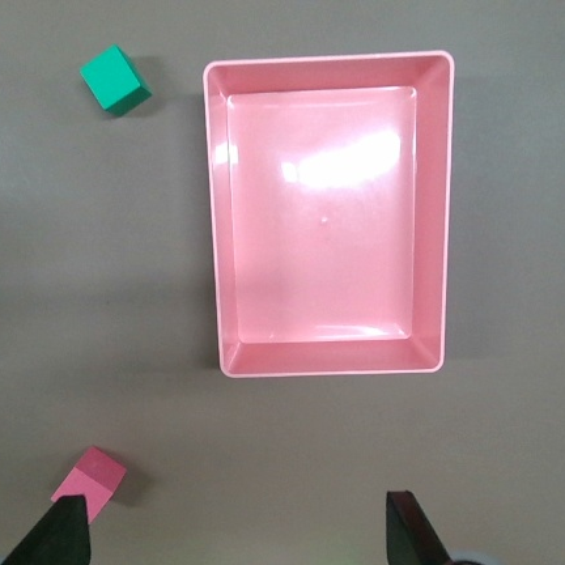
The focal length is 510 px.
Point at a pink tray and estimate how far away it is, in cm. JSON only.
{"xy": [330, 147], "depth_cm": 58.9}
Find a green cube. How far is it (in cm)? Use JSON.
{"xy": [113, 77], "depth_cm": 53.6}
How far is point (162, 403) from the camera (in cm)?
67.1
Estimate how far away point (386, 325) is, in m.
0.637
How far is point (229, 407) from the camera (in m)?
0.669
